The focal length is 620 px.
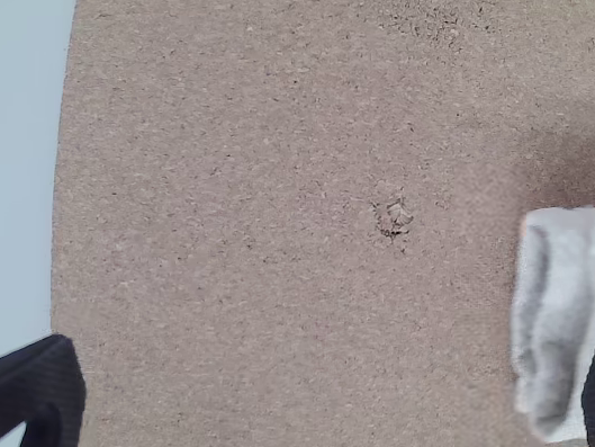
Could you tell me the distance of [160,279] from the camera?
8.27 inches

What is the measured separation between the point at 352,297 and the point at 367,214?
29mm

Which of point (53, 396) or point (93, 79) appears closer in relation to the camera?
point (53, 396)

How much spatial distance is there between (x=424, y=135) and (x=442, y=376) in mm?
88

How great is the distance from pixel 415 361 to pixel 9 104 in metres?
0.18

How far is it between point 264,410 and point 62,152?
0.387 feet

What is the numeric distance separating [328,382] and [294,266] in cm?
4.4

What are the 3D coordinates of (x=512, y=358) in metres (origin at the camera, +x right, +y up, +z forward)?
(0.080, -0.051, 0.218)

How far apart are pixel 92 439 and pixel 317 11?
17.9cm

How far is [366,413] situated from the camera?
21.9 centimetres

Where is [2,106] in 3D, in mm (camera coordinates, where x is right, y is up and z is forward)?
(-111, 44, 202)

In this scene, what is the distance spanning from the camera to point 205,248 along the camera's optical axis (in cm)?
20.9

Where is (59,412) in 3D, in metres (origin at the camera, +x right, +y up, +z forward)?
(-0.039, -0.030, 0.088)

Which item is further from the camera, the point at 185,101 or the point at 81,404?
the point at 185,101

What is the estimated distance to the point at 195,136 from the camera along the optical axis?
0.20m

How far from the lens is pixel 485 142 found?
8.18 inches

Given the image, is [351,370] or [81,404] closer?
[81,404]

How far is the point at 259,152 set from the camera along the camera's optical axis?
206mm

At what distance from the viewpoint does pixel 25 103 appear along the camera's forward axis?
202 millimetres

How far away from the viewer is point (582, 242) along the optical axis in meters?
0.21

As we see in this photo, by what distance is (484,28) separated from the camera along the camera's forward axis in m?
0.20
